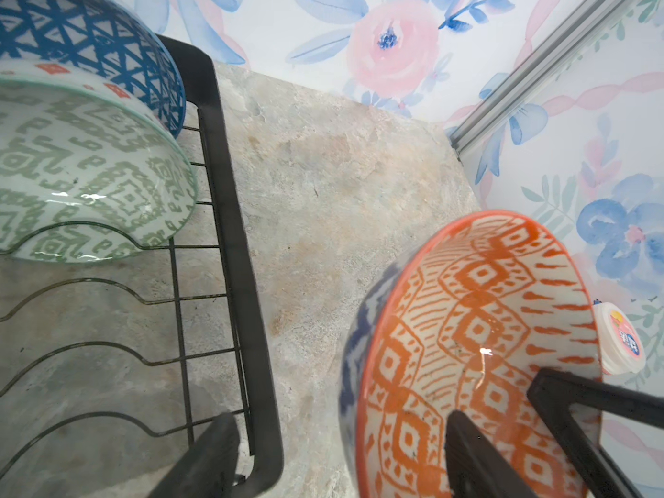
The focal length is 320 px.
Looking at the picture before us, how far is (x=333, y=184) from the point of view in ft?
1.208

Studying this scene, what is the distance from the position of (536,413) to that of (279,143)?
0.315m

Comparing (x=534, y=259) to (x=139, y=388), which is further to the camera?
(x=139, y=388)

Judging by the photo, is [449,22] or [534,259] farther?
[449,22]

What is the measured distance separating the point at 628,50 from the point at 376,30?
0.345 m

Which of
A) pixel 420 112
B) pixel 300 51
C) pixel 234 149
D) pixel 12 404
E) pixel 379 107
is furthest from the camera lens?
pixel 420 112

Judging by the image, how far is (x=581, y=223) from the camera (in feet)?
1.524

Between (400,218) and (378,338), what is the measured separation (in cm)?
33.2

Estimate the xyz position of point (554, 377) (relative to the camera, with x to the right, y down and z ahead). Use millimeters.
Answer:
(95, 51, 134)

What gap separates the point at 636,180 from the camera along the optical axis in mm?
412

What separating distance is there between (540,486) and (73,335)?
25.6cm

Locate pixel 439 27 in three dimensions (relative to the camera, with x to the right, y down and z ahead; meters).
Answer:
(0.143, -0.275, 0.418)

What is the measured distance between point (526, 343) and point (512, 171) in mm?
494

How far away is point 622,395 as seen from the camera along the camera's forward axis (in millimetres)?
119

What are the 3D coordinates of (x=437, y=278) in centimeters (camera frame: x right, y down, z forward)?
(4.8, 1.2, 14.3)

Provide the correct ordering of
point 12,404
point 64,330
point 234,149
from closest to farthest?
point 12,404, point 64,330, point 234,149

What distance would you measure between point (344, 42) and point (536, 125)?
34.6 centimetres

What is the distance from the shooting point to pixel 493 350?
0.153 meters

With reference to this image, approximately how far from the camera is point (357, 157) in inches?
16.26

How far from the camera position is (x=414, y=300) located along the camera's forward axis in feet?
0.470

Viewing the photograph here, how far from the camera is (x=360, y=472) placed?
8.1 centimetres

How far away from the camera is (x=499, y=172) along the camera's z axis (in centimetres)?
57.2

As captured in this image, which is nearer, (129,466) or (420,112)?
(129,466)
